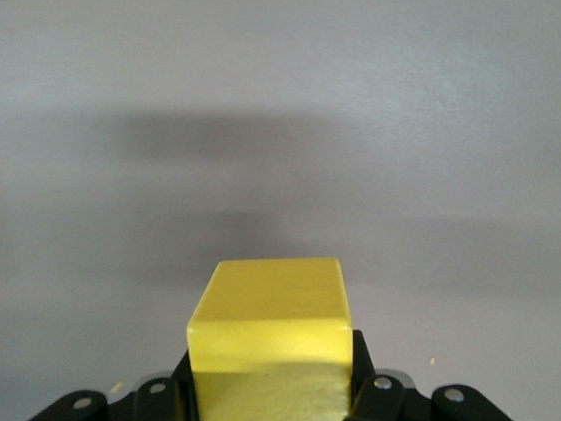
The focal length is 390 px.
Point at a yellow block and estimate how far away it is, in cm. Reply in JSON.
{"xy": [270, 325], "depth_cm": 11.9}
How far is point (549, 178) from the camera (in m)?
0.255
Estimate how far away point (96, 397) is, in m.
0.108
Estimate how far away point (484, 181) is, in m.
0.257
